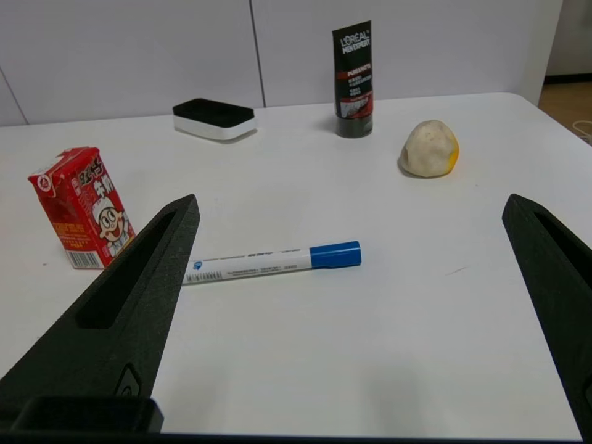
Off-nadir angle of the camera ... 53 deg
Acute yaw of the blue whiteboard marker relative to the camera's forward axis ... 88 deg
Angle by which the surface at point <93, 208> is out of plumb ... 0 deg
